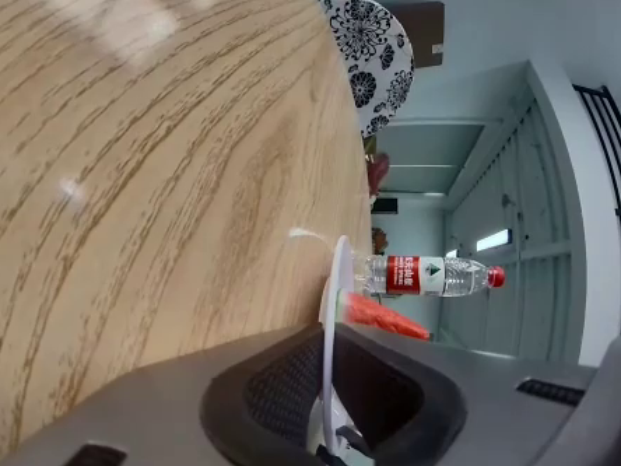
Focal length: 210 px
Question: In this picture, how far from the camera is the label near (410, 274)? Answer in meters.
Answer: Around 0.290 meters.

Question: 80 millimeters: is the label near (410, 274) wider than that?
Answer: No.

